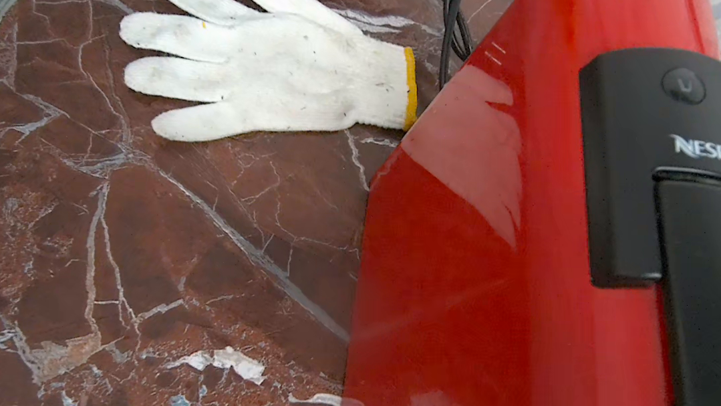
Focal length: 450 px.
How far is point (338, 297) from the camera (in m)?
0.296
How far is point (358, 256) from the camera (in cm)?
30.9
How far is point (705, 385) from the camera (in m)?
0.103
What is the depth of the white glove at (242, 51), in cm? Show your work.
Actual span ≈ 18.5 cm
Opposite edges: (143, 57), (392, 44)
Span in pixels = √((392 − 143)² + (57 − 44)²) = 249 px
Distance from the camera = focal length × actual span ÷ span in pixels = 450 × 18.5 ÷ 249 = 33.4 cm
